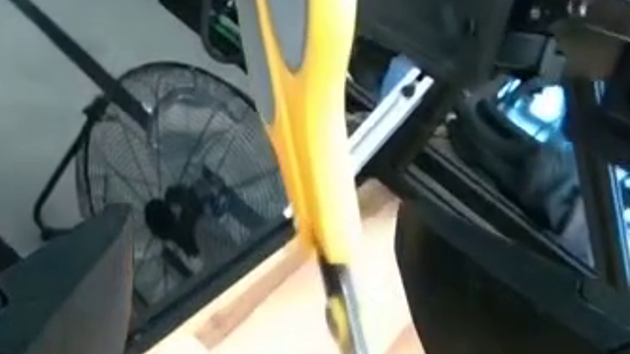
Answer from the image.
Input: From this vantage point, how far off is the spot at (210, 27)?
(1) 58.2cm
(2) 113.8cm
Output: (1) 58.2cm
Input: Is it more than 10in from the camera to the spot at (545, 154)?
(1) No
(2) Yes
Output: (2) Yes
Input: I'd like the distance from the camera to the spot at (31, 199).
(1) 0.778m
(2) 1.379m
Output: (2) 1.379m
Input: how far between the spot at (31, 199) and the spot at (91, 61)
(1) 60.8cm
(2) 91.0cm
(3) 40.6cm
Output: (1) 60.8cm
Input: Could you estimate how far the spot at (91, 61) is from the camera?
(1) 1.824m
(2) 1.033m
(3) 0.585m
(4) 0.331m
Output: (1) 1.824m
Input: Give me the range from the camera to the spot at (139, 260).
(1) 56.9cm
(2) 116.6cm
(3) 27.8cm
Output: (2) 116.6cm
